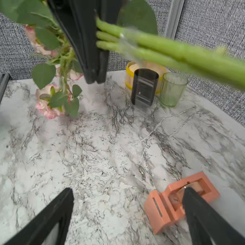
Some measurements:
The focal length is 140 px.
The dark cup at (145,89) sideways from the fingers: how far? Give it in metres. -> right: 0.046
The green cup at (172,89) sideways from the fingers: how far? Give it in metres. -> right: 0.137
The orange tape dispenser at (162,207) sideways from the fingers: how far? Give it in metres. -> right: 0.049
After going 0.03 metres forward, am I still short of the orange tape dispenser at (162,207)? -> yes
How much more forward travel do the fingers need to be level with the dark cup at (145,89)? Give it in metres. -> 0.367
